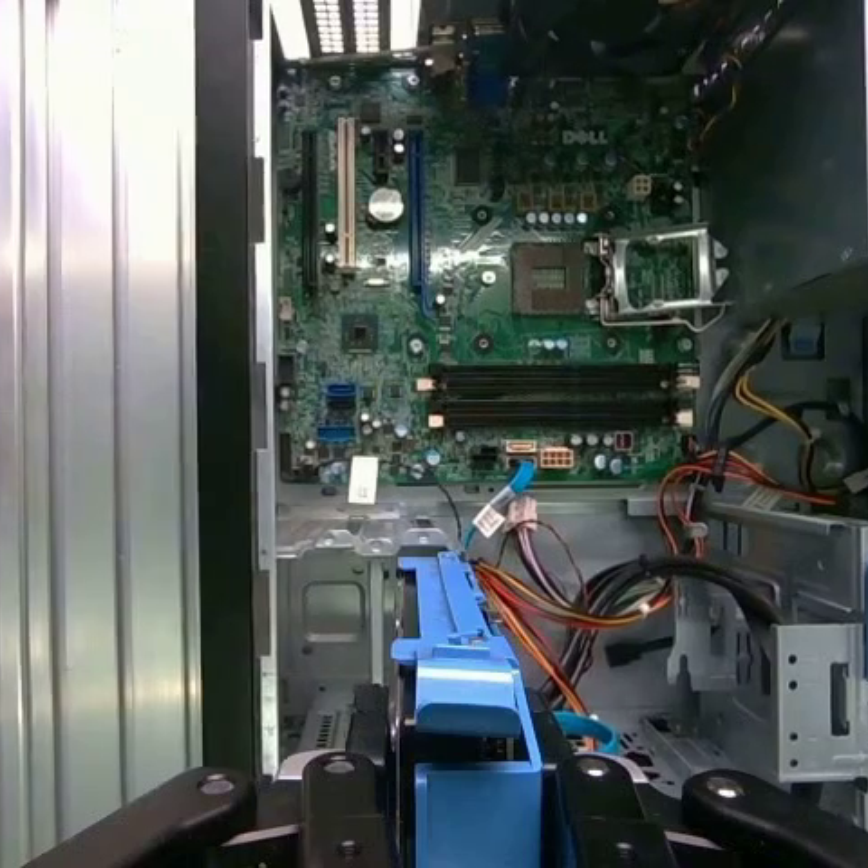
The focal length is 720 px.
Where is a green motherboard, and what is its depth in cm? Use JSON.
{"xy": [449, 351], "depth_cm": 41.4}
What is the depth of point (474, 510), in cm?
42.0
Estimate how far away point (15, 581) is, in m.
0.425
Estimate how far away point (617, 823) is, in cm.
9.5
